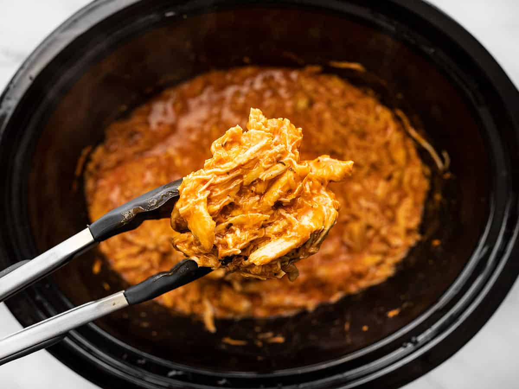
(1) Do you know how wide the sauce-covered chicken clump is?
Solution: Around 3.4 inches, I'd say.
